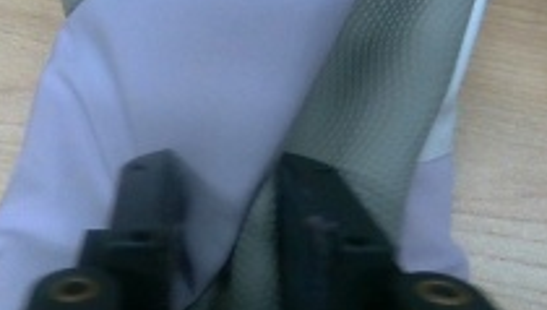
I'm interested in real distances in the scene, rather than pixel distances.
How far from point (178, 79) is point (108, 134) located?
0.017 m

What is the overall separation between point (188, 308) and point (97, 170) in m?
0.030

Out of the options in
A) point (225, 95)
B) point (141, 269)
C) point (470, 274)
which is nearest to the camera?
point (141, 269)

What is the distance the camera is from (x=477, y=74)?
0.148 metres

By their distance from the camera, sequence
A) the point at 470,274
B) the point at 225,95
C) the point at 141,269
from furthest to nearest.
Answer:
the point at 470,274, the point at 225,95, the point at 141,269

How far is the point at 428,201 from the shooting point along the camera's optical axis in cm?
12.0

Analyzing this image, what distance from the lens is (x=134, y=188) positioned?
0.084m

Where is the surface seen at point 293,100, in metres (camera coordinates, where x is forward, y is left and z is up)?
(0.092, -0.003, 0.009)

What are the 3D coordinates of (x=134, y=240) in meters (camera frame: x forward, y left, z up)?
(0.072, 0.018, -0.011)

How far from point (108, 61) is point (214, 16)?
0.022 metres

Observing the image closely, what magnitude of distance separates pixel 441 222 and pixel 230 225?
4.9 centimetres

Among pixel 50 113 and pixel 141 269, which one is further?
pixel 50 113

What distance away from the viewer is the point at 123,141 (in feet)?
0.319

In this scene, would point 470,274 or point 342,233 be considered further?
point 470,274

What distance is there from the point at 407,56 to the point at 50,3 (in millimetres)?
100

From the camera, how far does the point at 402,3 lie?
0.353 feet

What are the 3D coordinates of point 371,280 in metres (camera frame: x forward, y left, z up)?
(0.075, -0.012, -0.016)

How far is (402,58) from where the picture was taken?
0.106 metres

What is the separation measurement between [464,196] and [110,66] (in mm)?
83

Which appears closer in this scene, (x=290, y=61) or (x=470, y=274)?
(x=290, y=61)

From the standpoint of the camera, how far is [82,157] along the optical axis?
0.102 metres

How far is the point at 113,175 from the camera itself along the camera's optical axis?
0.322 ft

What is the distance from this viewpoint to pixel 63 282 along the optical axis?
0.065 m
